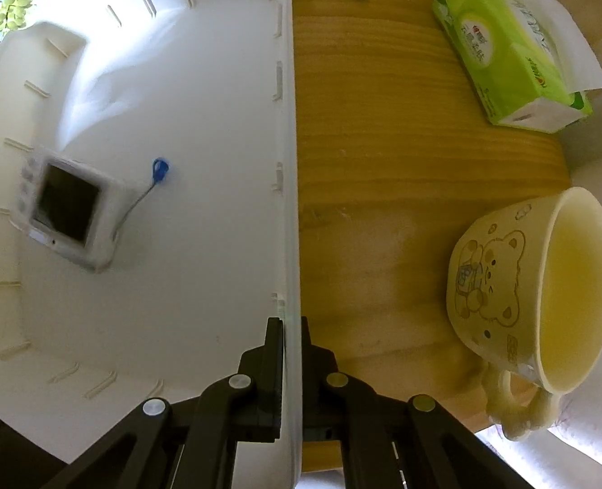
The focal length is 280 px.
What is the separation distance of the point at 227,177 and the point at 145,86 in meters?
0.114

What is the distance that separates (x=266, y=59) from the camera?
0.179 m

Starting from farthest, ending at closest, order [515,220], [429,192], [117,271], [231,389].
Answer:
[429,192]
[117,271]
[515,220]
[231,389]

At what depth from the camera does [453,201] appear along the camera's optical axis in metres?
0.196

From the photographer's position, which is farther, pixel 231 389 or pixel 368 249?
pixel 368 249

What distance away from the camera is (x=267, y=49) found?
0.589ft

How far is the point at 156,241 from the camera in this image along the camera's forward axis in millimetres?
163

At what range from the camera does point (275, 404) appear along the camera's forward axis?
7.0cm

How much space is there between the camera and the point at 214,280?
0.164 metres

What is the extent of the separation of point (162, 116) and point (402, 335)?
0.238 metres

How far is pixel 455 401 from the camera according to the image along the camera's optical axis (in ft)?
0.614

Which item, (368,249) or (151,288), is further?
(368,249)

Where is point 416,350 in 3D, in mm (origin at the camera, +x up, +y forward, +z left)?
(-79, 189, -88)

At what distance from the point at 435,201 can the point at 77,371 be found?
0.306 m

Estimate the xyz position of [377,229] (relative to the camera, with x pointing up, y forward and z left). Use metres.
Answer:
(0.010, 0.193, -0.054)

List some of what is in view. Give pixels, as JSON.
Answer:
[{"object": "yellow bear mug", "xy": [530, 300]}, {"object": "green tissue pack", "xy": [507, 48]}]

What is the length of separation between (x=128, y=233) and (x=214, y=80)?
4.98 inches

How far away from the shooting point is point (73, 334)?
0.151 metres
